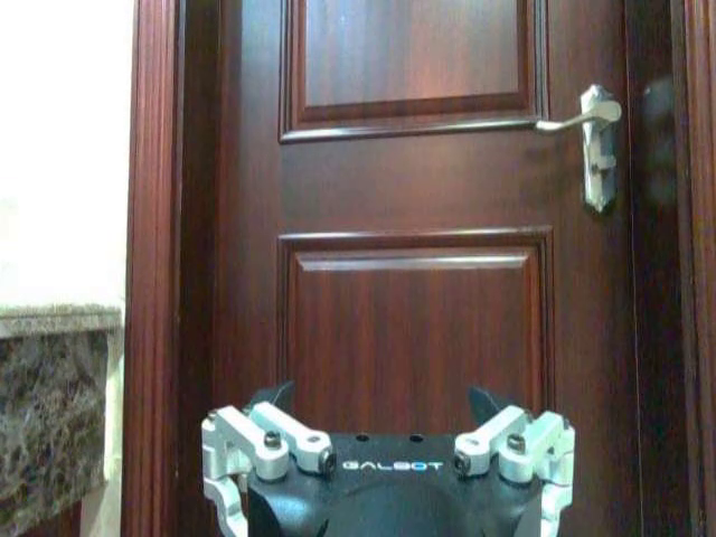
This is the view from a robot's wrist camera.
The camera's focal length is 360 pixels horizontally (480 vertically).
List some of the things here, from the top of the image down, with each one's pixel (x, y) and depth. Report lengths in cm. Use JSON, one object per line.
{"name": "silver door handle", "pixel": [600, 114], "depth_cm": 53.8}
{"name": "brown wooden door", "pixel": [397, 235], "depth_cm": 61.7}

